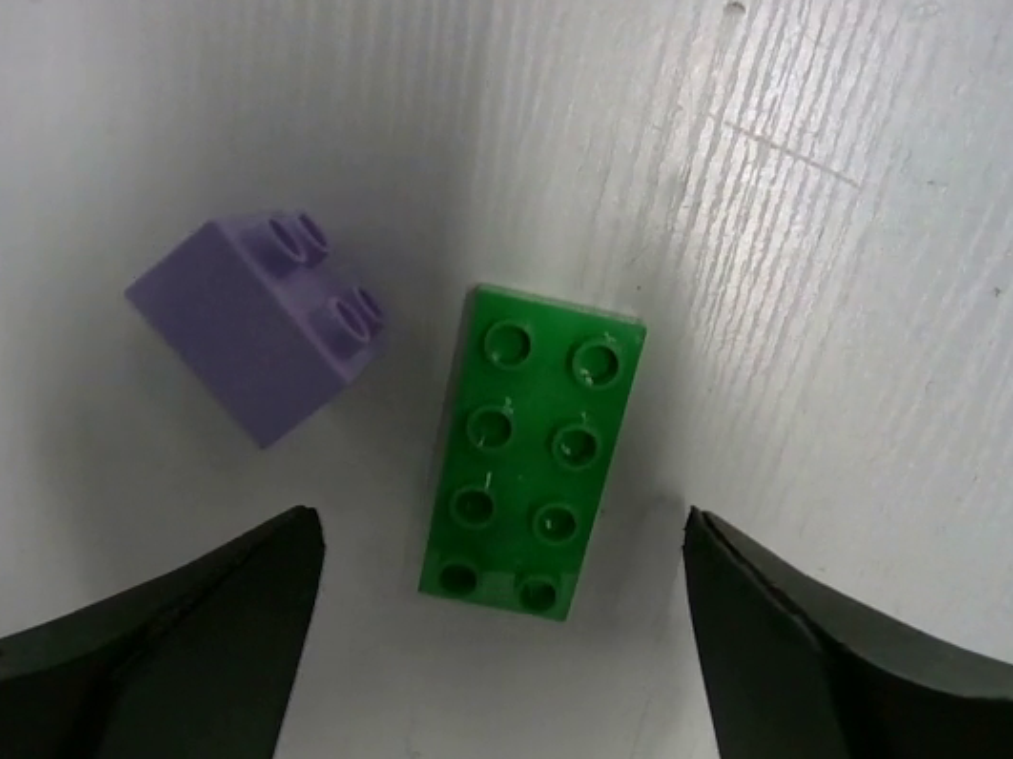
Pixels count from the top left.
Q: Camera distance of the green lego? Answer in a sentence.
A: The distance from the camera to the green lego comes out to 13.9 cm.
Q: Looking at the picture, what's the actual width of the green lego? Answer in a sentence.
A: To grasp the green lego, the gripper must open about 3.1 cm.
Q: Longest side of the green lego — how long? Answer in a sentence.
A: Judging from the image, the green lego is about 6.3 cm long.
